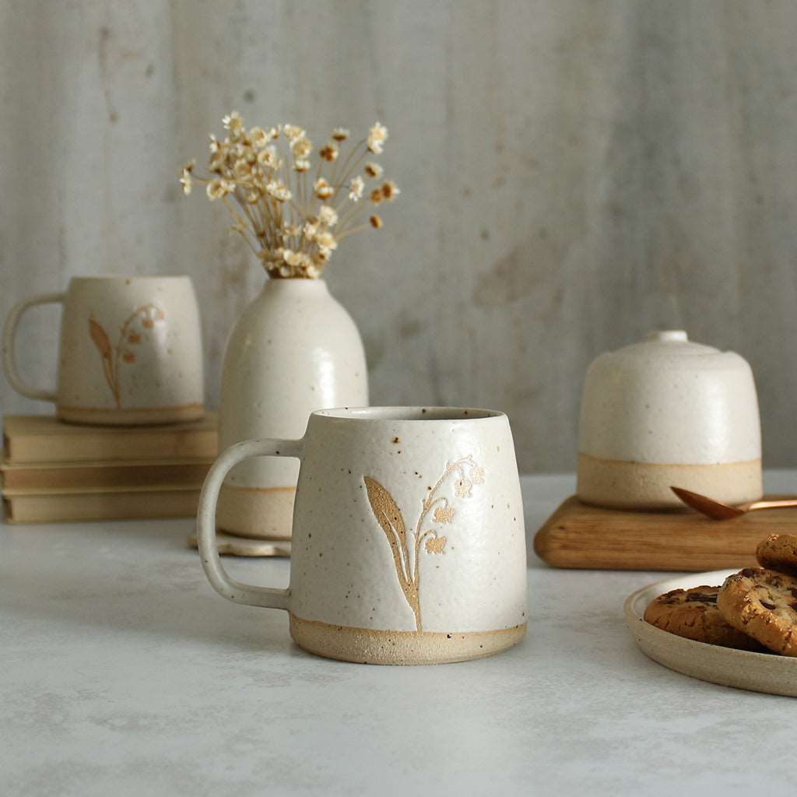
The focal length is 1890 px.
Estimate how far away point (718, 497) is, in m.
0.997
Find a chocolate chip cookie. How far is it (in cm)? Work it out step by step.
Position in the image: (696, 618)
Endpoints: (652, 600), (760, 646)
Size in the image = sqrt((760 - 652)**2 + (646 - 600)**2) = 117 px
Real size ~ 4.9 cm
Depth = focal length * real size / size in the image = 1890 * 4.9 / 117 = 79.2 cm
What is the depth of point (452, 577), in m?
0.787
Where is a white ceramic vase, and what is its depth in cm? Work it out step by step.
Position in the image: (281, 394)
Endpoints: (243, 535), (314, 281)
Size in the image = sqrt((314 - 243)**2 + (535 - 281)**2) = 264 px
Real size ~ 14.0 cm
Depth = focal length * real size / size in the image = 1890 * 14.0 / 264 = 100.2 cm
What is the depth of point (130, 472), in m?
1.096
